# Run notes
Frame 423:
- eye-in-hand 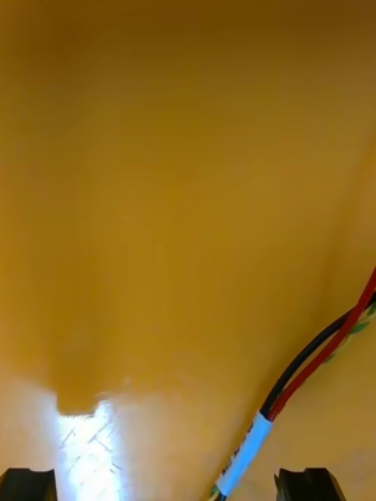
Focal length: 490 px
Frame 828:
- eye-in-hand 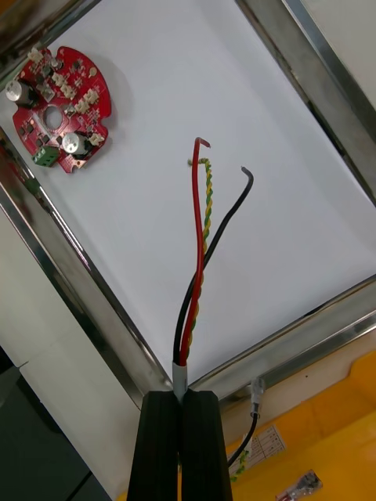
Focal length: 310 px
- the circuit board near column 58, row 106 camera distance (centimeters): 24.2
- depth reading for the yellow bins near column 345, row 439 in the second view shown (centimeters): 19.2
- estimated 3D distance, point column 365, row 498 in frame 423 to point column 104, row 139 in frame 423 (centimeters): 11.6
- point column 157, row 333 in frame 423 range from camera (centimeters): 12.0
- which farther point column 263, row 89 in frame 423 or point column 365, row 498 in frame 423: point column 365, row 498 in frame 423
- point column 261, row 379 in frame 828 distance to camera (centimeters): 22.6
